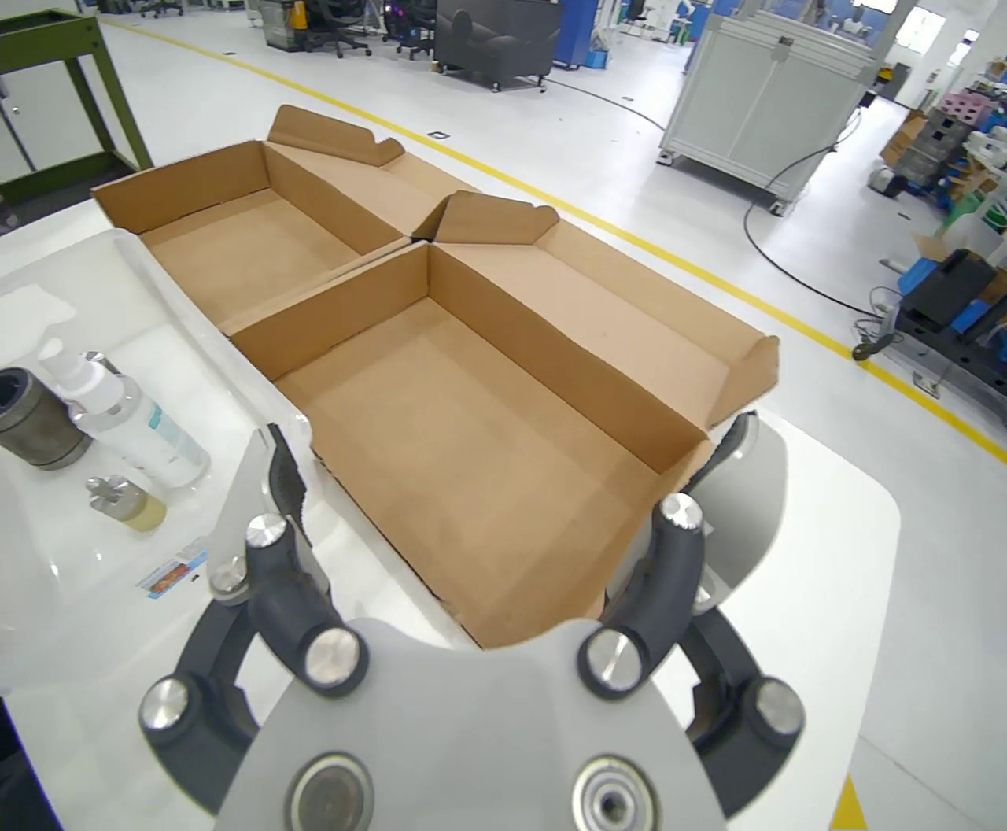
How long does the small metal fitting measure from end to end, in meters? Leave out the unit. 0.057
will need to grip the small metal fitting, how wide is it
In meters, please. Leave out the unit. 0.026
